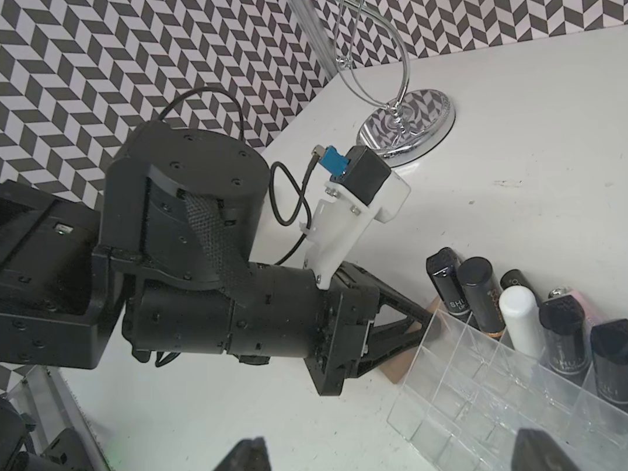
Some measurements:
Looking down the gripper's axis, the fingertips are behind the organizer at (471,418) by 5 inches.
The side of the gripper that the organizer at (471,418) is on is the right.
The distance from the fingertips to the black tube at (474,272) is 6 inches.
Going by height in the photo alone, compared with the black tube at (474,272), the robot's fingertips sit lower.
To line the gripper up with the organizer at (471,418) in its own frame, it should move 3 inches to the right and 6 inches down.
